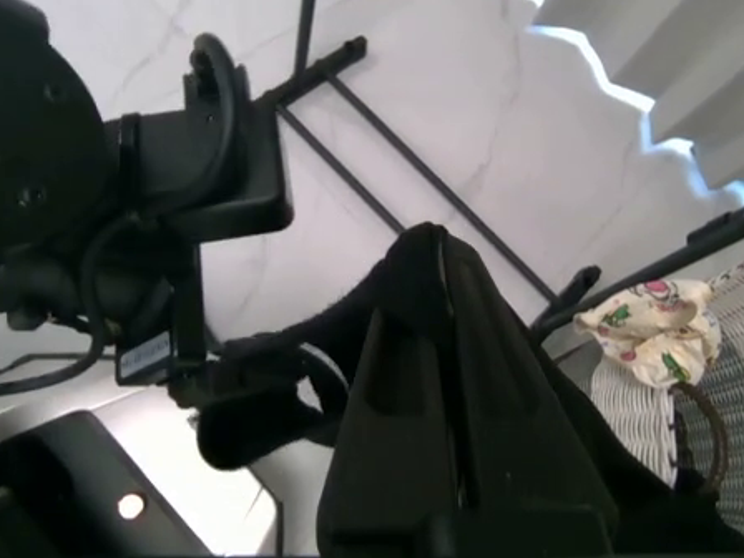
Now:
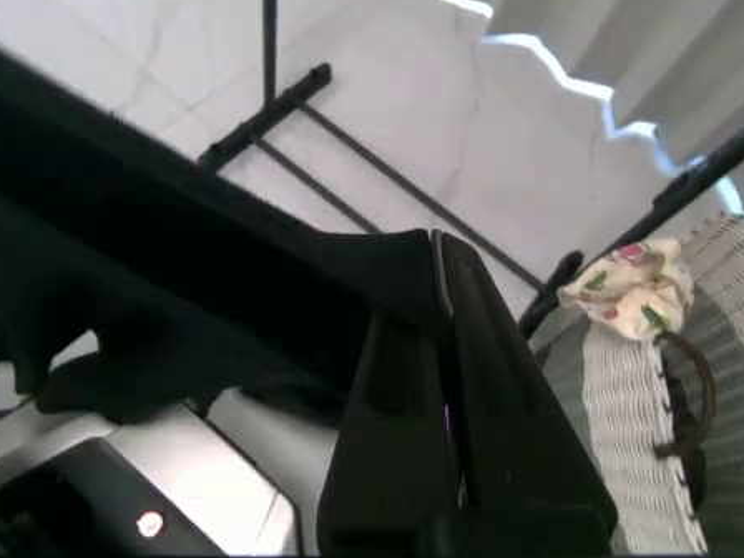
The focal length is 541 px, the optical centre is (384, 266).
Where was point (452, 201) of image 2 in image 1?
[474, 198]
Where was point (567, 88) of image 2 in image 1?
[607, 93]
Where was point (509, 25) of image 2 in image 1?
[557, 18]
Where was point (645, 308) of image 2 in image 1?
[666, 356]
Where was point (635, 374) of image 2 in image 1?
[644, 419]
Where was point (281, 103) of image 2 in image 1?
[311, 74]
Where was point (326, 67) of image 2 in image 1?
[362, 41]
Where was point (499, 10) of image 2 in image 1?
[549, 1]
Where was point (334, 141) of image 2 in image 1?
[361, 121]
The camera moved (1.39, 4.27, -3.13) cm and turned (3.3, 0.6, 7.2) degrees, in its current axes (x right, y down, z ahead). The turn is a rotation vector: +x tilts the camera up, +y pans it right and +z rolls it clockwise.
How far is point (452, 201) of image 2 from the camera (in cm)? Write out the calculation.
Same point in image 1: (474, 198)
Lens distortion: small
Corrected for the turn = (474, 198) rotated by (-3.3, -0.6, -7.2) degrees = (460, 219)
Shift in y = 219 - 201 = 18 px
Pixels from centre = 219 - 266 = -47 px
Depth = (focal length · move down - pixels from centre · move ahead) / shift = (541 · 4.27 - (-47) · (-3.13)) / 18 = (2310.07 - 147.11) / 18 = 2162.96 / 18 = 120.2 cm
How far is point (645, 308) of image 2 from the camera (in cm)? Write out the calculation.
Same point in image 1: (666, 356)
Lens distortion: small
Corrected for the turn = (666, 356) rotated by (-3.3, -0.6, -7.2) degrees = (672, 352)
Shift in y = 352 - 308 = 44 px
Pixels from centre = 352 - 266 = 86 px
Depth = (focal length · move down - pixels from centre · move ahead) / shift = (541 · 4.27 - 86 · (-3.13)) / 44 = (2310.07 - (-269.18)) / 44 = 2579.25 / 44 = 58.6 cm
